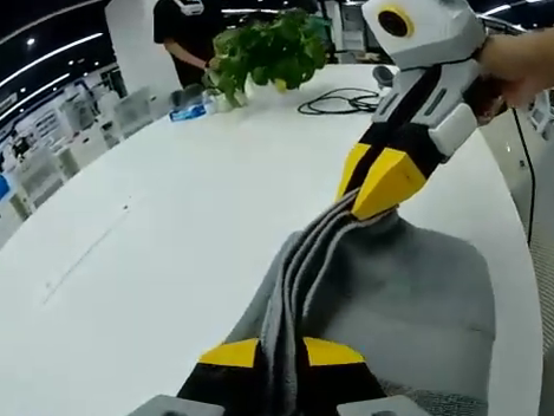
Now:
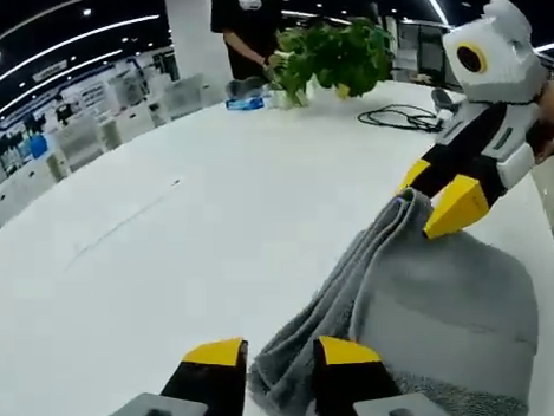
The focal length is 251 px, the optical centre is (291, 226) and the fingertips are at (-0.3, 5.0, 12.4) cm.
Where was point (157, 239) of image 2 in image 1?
[118, 265]
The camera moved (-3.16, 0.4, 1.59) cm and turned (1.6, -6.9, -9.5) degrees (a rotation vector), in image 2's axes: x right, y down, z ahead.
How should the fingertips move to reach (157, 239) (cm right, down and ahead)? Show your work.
Match in image 1: (118, 265)
Lens distortion: too large to triangulate
Depth by eye ≈ 28.4 cm
Right of the camera ≈ -16.9 cm
Down from the camera ≈ 1.6 cm
From the fingertips = (right, down, depth) - fingertips = (-16.9, 1.6, 28.4) - (-0.3, 5.0, 12.4) = (-16.6, -3.4, 16.0) cm
If I closed now, would that point be between the fingertips? no
